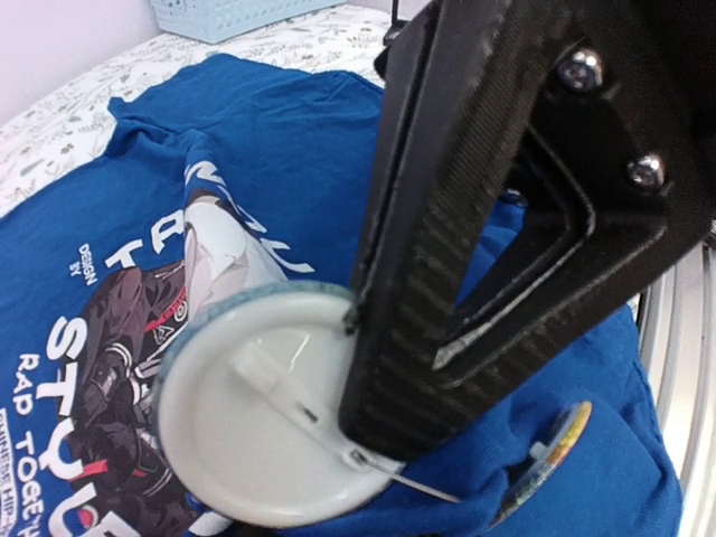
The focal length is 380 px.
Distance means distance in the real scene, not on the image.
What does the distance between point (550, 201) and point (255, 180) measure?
20.6 cm

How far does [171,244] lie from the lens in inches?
8.32

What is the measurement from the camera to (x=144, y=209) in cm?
23.1

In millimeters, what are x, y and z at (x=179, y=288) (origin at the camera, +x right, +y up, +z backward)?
(-93, -13, -189)

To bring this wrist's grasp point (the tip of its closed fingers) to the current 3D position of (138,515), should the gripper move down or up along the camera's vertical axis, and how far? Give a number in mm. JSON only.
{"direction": "down", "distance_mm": 54}

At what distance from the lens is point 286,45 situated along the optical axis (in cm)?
41.7

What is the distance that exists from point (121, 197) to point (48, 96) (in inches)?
14.42

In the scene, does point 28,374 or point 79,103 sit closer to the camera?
point 28,374

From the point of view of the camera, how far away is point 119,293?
190mm

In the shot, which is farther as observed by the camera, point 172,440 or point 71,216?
point 71,216

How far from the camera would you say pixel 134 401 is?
15.2 centimetres

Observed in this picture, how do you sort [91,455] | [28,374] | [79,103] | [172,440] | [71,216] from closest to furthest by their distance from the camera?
1. [172,440]
2. [91,455]
3. [28,374]
4. [71,216]
5. [79,103]

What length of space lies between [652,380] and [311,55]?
43.6 centimetres

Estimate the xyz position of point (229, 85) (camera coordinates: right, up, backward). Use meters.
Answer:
(-0.125, 0.178, -0.341)

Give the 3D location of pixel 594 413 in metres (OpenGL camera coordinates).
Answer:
(0.103, -0.064, -0.132)

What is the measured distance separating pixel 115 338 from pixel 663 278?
13.36 inches

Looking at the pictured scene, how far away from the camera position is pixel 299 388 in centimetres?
5.0

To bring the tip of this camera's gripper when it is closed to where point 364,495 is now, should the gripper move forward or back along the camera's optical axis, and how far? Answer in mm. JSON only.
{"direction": "back", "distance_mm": 39}

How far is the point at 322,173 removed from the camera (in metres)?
0.250

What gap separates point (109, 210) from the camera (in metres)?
0.231

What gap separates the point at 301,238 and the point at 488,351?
0.169 metres

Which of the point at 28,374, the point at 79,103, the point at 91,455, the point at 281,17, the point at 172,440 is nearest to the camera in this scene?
the point at 172,440

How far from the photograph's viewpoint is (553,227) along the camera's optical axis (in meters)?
0.075

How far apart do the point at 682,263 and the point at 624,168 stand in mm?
252

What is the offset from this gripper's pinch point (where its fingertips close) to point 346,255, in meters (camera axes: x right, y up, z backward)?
(-0.005, 0.056, -0.112)

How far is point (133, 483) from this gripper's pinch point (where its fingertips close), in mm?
111

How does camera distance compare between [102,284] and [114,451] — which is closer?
[114,451]
